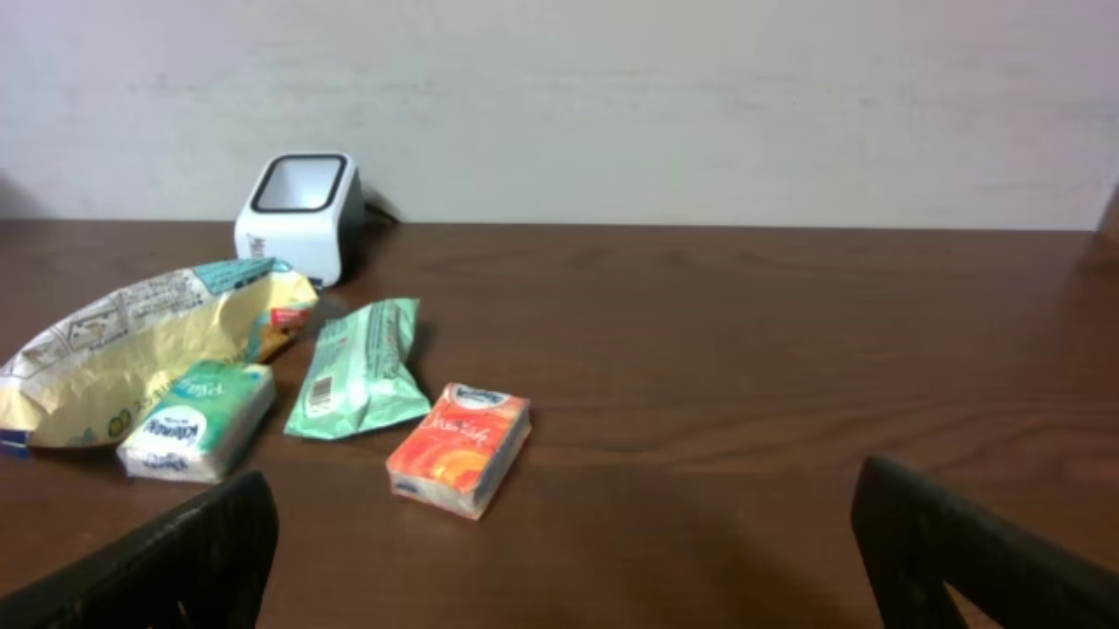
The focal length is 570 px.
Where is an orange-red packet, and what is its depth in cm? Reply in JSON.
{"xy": [448, 463], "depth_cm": 28.4}
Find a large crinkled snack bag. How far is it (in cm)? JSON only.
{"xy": [219, 311], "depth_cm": 35.7}
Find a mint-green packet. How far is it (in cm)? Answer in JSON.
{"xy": [359, 393], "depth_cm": 32.8}
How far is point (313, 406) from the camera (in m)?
0.327
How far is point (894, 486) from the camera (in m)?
0.083
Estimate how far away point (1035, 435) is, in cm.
33.3
